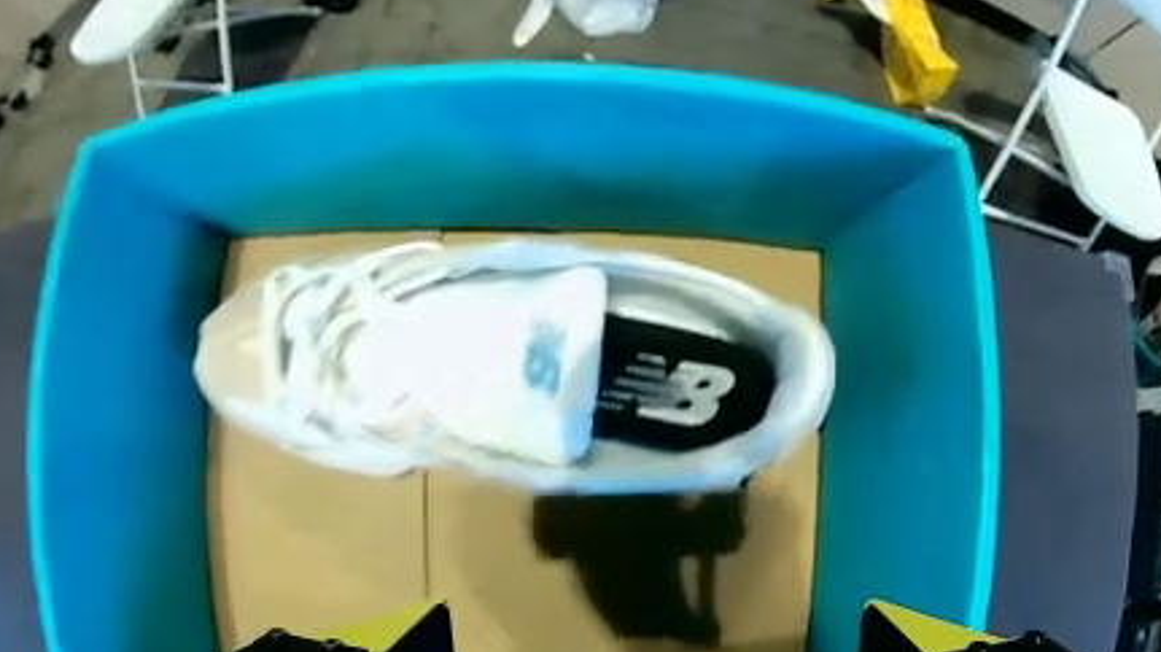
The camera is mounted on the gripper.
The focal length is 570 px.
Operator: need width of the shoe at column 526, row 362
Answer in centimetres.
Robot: 7.9 cm
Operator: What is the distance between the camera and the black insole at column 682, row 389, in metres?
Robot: 0.250 m
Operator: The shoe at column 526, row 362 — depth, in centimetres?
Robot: 17.8 cm
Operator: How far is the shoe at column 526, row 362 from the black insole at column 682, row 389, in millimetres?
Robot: 89 mm
